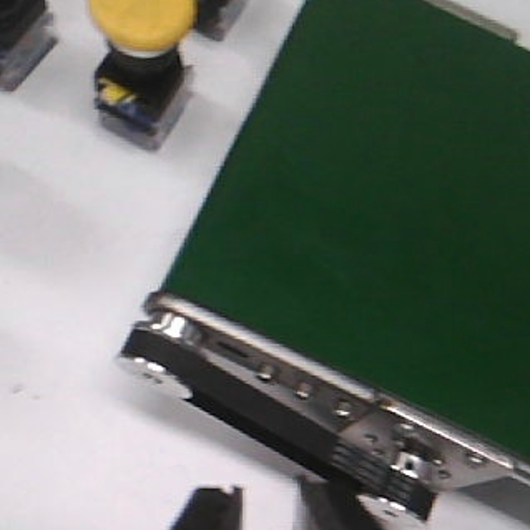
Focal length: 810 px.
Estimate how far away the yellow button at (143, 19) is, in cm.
28.4
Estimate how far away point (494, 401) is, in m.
0.270
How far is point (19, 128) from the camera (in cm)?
34.8
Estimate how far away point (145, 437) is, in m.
0.320
